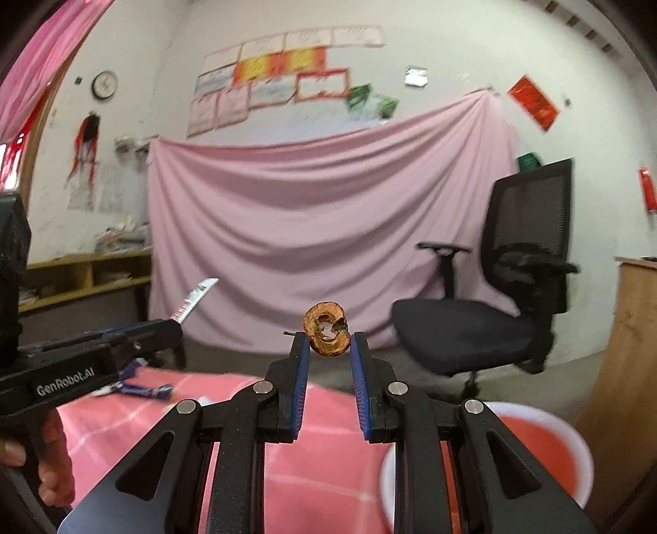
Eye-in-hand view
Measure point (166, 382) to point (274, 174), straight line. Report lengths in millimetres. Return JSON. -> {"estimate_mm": 933}
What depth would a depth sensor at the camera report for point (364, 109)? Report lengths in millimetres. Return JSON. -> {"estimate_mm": 1002}
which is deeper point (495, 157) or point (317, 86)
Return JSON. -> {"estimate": "point (317, 86)"}
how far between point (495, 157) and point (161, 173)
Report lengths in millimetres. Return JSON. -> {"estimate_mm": 1667}
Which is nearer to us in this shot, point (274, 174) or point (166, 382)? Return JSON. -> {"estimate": "point (166, 382)"}
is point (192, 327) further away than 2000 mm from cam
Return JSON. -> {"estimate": false}
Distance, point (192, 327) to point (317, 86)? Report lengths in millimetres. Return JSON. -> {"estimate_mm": 1364}
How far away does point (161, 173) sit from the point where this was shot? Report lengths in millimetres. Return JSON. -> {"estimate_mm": 1068}
